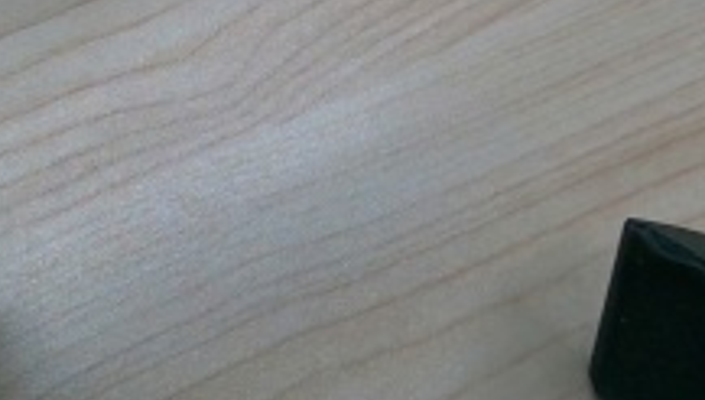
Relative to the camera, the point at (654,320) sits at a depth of 8.5 cm.
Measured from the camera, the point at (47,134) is 10.7 cm away.
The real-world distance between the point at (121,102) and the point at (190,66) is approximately 1.3 cm.
